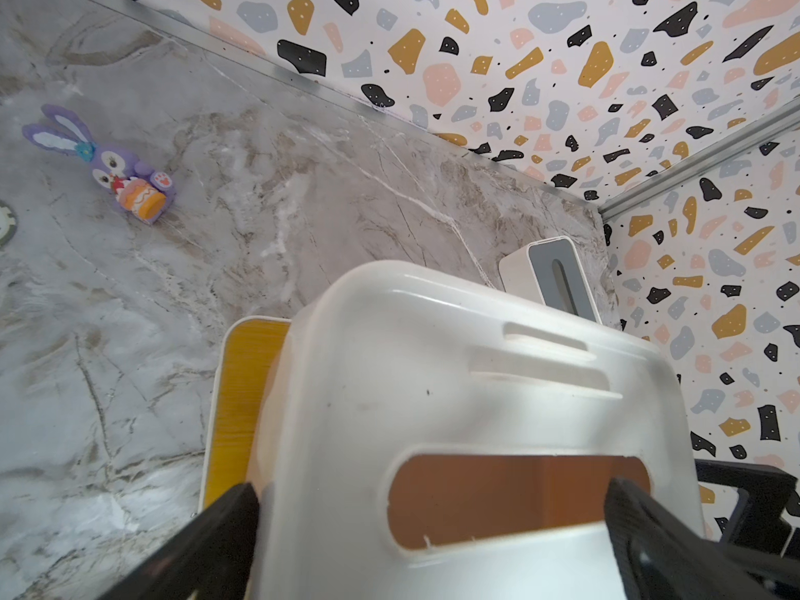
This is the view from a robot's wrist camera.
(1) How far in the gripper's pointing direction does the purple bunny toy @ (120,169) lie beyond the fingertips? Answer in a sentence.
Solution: For the fingertips to be even with the purple bunny toy @ (120,169), the arm must advance 23 cm.
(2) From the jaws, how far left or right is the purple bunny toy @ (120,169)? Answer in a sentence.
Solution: The TCP must translate sideways to align with the purple bunny toy @ (120,169), by 25 cm to the left.
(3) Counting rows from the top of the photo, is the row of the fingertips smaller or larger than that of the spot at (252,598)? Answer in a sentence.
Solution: The row number is smaller for the fingertips.
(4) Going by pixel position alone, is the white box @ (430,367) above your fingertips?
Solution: Yes.
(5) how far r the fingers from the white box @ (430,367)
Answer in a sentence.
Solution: The Euclidean distance from the gripper fingertips to the white box @ (430,367) is 3 cm.
